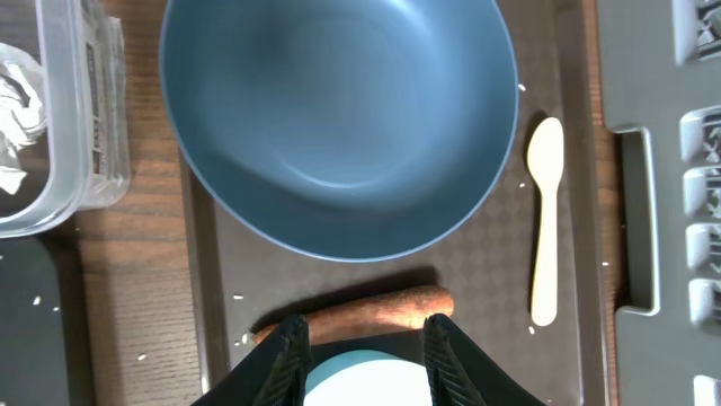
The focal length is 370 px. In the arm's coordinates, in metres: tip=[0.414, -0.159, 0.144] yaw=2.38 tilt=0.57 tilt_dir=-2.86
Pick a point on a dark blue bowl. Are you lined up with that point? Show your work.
Dark blue bowl: at (341, 99)
Spot straight below the gripper: (290, 262)
Gap right in the image ≈ 0.031 m
Gap up in the image ≈ 0.107 m
Image right, in the arm's axes = (cos(yaw), sin(yaw)) = (cos(2.38), sin(2.38)) = (-0.724, 0.690)
Image up, in the arm's axes = (-sin(yaw), cos(yaw)) = (-0.690, -0.724)
Move = gap right × image right + gap up × image up = 0.031 × (-0.724, 0.690) + 0.107 × (-0.690, -0.724) = (-0.096, -0.056) m
Goal = tip + move = (0.414, -0.159) + (-0.096, -0.056) = (0.318, -0.215) m
Distance to move = √((-0.096)² + (-0.056)²) = 0.111 m
Lined up (within 0.02 m)? 0.111 ≥ 0.02, so no
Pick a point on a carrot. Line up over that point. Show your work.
Carrot: at (394, 311)
Spot straight below the gripper: (290, 262)
Gap right in the image ≈ 0.062 m
Gap up in the image ≈ -0.030 m
Image right, in the arm's axes = (cos(yaw), sin(yaw)) = (cos(2.38), sin(2.38)) = (-0.724, 0.690)
Image up, in the arm's axes = (-sin(yaw), cos(yaw)) = (-0.690, -0.724)
Move = gap right × image right + gap up × image up = 0.062 × (-0.724, 0.690) + (-0.030) × (-0.690, -0.724) = (-0.024, 0.065) m
Goal = tip + move = (0.414, -0.159) + (-0.024, 0.065) = (0.390, -0.094) m
Distance to move = √((-0.024)² + 0.065²) = 0.069 m
Lined up already (within 0.02 m)? 0.069 ≥ 0.02, so no
